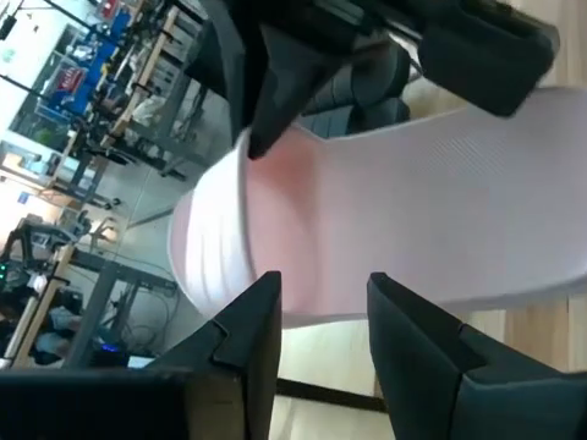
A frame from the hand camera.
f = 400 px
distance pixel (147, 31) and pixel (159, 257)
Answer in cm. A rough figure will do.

Roughly 189 centimetres

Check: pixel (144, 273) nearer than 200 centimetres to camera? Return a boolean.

False

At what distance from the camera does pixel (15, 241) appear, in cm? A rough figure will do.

Roughly 304 centimetres

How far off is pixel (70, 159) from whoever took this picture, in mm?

Roughly 3480 millimetres

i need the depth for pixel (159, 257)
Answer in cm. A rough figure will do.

Roughly 333 centimetres

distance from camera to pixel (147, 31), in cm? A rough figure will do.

Roughly 330 centimetres

